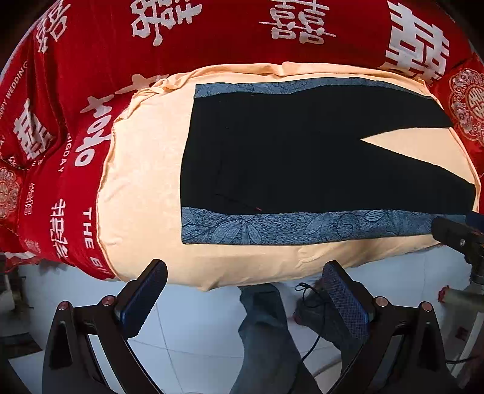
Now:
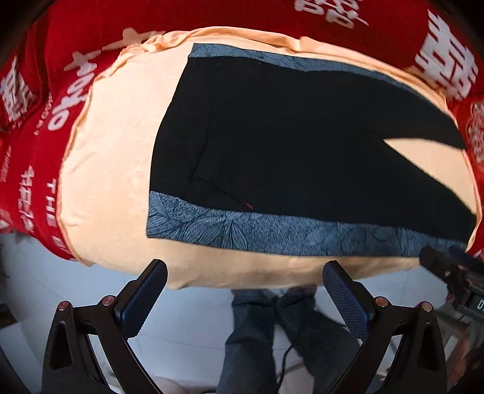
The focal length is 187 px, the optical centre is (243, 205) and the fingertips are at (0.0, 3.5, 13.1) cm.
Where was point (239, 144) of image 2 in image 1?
[245, 164]
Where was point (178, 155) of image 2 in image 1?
[201, 177]
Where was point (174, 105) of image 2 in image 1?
[191, 139]
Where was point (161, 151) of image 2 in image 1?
[186, 176]
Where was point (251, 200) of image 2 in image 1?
[260, 204]
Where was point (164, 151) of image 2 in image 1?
[189, 176]
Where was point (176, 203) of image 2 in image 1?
[203, 213]
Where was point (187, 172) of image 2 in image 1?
[208, 190]
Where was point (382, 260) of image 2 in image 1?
[382, 241]
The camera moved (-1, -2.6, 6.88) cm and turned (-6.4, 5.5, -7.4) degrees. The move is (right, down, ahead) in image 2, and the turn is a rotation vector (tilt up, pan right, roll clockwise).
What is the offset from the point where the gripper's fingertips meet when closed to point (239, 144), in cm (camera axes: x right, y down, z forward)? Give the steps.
In image 1: (245, 164)
Lens distortion: small
Without the rotation = (245, 164) rotated by (6.4, -5.5, 7.4) degrees = (234, 141)
Disparity in x = 234 - 239 = -5 px, too small to triangulate
Depth ≈ 22.0 cm
Right of the camera ≈ -0.5 cm
Down from the camera ≈ -7.4 cm
From the fingertips = (right, down, depth) - fingertips = (-0.5, -7.4, 22.0) - (0.0, 3.5, 13.1) = (-0.5, -10.9, 8.9) cm
Between the fingers? no
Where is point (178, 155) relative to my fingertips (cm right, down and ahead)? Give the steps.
In image 1: (201, 177)
Lens distortion: small
Without the rotation = (201, 177) rotated by (6.4, -5.5, 7.4) degrees = (186, 147)
Disparity in x = 186 - 178 = 8 px, too small to triangulate
Depth ≈ 21.3 cm
Right of the camera ≈ -7.9 cm
Down from the camera ≈ -6.1 cm
From the fingertips = (right, down, depth) - fingertips = (-7.9, -6.1, 21.3) - (0.0, 3.5, 13.1) = (-7.9, -9.6, 8.2) cm
Between the fingers? no
